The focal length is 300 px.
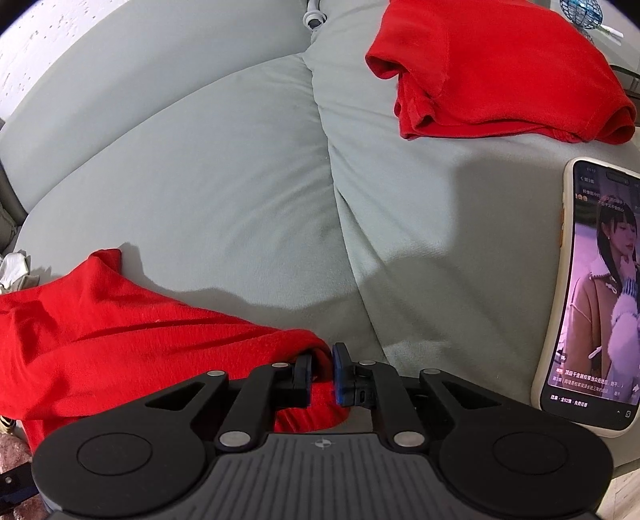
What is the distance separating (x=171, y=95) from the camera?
424 mm

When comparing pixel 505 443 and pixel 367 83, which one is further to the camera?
pixel 367 83

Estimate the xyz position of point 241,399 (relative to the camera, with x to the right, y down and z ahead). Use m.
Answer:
(-0.023, 0.032, 0.073)

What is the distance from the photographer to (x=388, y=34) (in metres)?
0.15

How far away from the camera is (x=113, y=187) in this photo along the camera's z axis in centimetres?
34.3

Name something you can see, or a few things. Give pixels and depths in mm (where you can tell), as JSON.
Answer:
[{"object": "grey sofa", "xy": [200, 180], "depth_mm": 286}, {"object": "phone", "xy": [592, 296]}]

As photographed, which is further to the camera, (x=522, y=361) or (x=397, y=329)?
(x=397, y=329)

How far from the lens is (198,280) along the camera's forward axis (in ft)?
0.76

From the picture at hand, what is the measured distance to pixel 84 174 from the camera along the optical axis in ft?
1.36

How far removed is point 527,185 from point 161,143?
445 mm

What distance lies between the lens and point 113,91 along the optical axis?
15.26 inches

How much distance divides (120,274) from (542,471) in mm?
342

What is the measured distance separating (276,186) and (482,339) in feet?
0.68

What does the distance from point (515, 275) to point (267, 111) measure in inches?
12.70

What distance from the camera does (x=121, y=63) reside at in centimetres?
35.2

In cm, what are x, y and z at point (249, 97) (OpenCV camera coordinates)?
(-10.7, -25.4, 34.8)

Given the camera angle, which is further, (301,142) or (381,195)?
(301,142)

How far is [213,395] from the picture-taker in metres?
0.07
